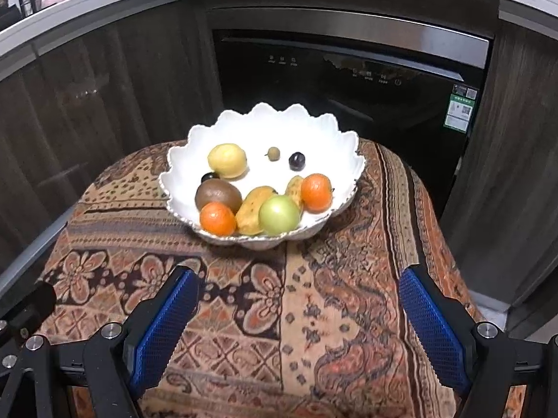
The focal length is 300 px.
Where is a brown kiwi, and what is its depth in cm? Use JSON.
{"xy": [214, 190], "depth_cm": 38.0}
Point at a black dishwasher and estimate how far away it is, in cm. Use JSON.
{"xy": [411, 102], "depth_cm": 50.1}
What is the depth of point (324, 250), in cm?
36.8
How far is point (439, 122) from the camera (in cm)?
49.2
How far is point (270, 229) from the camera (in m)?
0.335
